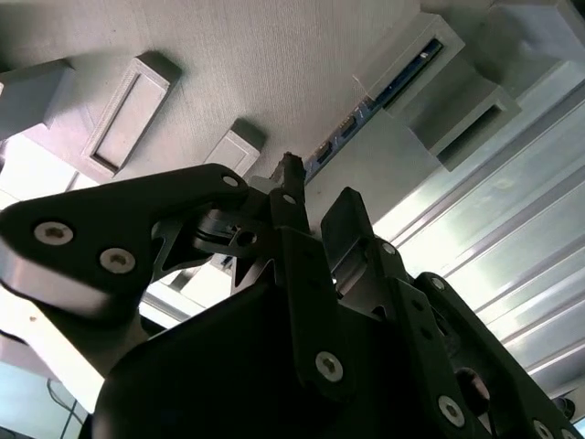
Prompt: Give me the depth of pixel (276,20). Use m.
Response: About 0.146 meters

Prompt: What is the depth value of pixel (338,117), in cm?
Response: About 16.6 centimeters

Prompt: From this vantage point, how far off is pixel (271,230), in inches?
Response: About 4.2 inches

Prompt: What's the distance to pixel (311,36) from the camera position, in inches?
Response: About 5.8 inches

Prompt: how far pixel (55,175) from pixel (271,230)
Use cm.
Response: About 15.2 centimeters

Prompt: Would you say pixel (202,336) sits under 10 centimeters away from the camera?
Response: Yes

